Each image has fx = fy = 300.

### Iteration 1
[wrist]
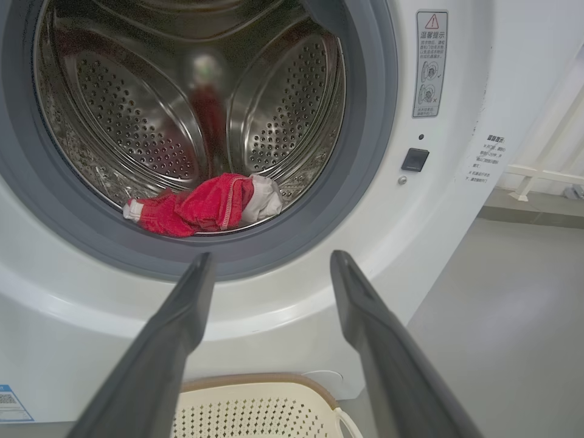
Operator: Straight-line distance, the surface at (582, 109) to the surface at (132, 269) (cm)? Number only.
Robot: 169.1

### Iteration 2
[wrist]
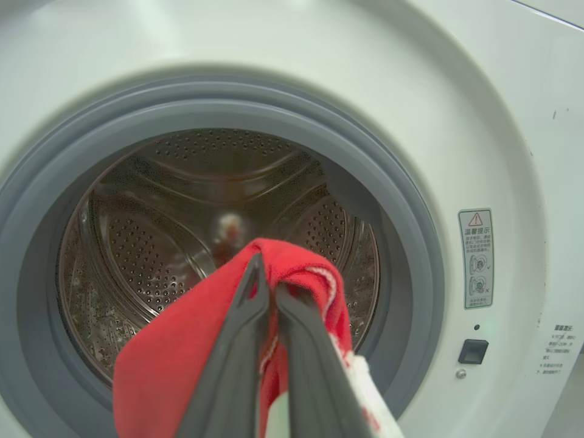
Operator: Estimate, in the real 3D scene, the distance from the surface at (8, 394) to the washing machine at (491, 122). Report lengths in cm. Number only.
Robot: 33.7

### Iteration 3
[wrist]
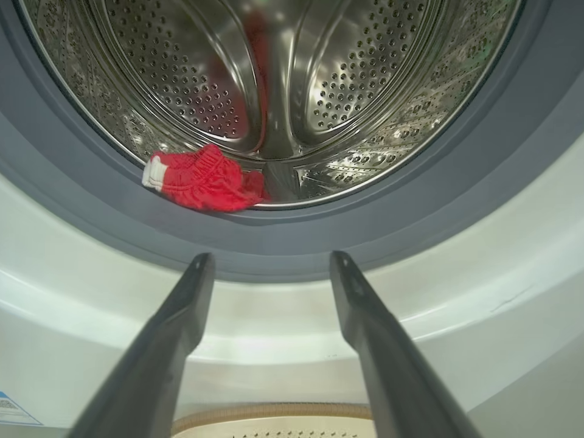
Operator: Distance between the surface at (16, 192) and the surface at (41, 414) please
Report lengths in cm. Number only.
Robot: 30.6
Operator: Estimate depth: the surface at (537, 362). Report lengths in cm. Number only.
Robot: 26.7
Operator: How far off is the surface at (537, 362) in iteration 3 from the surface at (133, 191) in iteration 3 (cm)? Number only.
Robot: 35.8

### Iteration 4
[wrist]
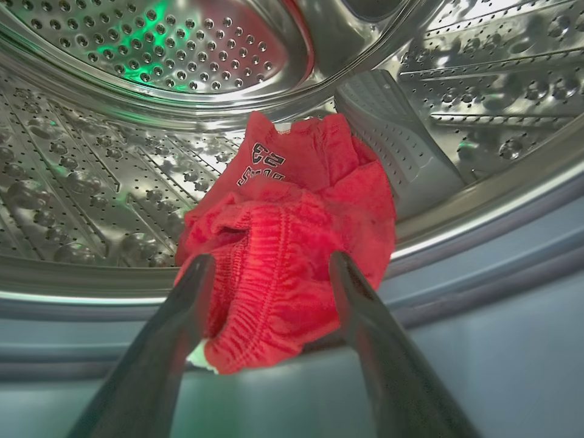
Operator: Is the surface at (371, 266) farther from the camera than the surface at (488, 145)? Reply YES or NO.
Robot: NO
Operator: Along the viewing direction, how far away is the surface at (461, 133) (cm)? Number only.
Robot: 21.0
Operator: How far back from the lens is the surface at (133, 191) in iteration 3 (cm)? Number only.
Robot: 18.6
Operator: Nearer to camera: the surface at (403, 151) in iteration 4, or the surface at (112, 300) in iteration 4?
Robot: surface at (112, 300) in iteration 4
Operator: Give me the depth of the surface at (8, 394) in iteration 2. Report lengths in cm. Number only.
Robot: 16.5
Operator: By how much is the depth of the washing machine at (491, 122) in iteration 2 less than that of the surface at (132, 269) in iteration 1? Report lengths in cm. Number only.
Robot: 10.2
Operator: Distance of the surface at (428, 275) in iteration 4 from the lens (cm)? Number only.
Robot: 13.5
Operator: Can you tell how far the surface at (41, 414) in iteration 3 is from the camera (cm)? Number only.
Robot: 29.3
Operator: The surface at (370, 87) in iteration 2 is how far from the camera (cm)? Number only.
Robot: 16.0
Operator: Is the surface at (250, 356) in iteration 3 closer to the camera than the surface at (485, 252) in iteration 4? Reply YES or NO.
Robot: NO
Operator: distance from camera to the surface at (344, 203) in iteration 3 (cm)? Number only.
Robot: 22.9
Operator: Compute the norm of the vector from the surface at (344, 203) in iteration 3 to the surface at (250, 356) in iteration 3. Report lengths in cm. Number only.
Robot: 14.0
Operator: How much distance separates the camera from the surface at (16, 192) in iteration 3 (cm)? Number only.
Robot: 13.5
